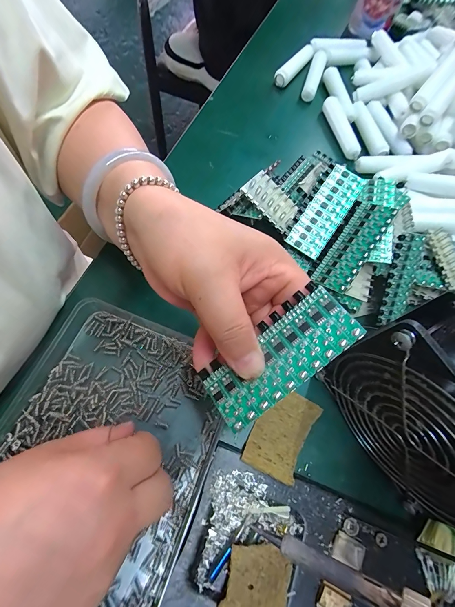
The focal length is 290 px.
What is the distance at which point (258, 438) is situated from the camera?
0.699 ft

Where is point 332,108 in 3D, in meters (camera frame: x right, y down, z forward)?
(0.127, -0.236, 0.353)

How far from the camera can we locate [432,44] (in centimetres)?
32.3

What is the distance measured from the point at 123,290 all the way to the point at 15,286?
0.093 m

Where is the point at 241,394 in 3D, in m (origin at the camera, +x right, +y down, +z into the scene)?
(0.007, 0.045, 0.145)

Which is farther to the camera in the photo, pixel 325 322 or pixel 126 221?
pixel 126 221

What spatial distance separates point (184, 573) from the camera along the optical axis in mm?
176

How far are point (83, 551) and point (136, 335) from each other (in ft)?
0.462

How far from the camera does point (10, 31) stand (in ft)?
0.537

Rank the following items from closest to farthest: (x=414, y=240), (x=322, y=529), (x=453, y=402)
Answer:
1. (x=453, y=402)
2. (x=322, y=529)
3. (x=414, y=240)

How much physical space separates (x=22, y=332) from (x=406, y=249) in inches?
11.16

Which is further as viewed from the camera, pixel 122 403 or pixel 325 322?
pixel 122 403

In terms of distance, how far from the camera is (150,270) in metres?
0.164

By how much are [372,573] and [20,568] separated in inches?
7.60

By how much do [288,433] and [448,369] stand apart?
0.125m

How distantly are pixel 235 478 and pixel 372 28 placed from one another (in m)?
0.520

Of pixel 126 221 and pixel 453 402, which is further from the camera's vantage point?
pixel 126 221

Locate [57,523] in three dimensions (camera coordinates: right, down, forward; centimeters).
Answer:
(-7.0, 9.0, 12.0)

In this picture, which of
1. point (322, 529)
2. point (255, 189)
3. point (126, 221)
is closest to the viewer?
point (126, 221)

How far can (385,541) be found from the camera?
0.184 m

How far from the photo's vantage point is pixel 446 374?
128mm

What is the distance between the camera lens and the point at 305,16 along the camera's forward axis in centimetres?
61.9

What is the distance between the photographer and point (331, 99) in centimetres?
35.3
